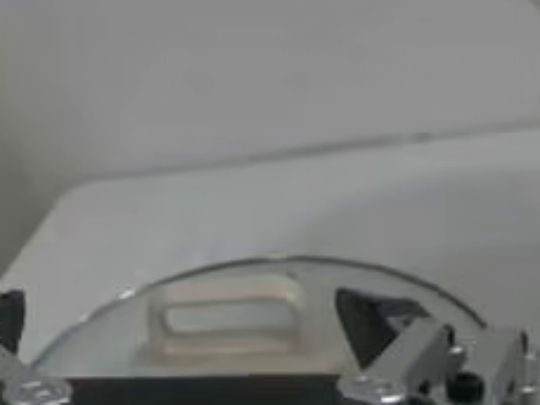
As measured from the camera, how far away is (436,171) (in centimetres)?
67.4

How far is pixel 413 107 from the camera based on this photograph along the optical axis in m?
0.735

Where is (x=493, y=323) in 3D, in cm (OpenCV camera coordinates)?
(12.5, 6.7, 48.0)

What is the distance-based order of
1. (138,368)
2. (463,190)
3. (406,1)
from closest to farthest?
(138,368)
(463,190)
(406,1)

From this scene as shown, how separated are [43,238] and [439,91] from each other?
377mm

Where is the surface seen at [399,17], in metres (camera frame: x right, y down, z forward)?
(0.111, -0.164, 0.701)

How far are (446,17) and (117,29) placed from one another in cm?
29.8

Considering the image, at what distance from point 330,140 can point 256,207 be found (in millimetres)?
128

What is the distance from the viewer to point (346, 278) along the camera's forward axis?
1.755 ft

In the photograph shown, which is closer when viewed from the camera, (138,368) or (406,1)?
(138,368)

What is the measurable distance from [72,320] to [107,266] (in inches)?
2.91

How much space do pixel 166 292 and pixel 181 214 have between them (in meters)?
0.257

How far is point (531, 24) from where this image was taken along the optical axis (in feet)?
2.284

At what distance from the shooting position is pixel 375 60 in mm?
718

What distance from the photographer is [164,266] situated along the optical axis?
59.4cm

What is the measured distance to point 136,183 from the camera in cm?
75.5

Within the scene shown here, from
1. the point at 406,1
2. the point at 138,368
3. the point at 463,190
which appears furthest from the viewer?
the point at 406,1

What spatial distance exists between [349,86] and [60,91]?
281 millimetres

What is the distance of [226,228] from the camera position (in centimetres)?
63.8

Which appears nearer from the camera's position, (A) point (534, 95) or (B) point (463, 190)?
(B) point (463, 190)

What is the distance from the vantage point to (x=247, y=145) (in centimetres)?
75.9

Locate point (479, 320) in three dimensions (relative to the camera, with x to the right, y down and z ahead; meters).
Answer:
(0.117, 0.066, 0.482)
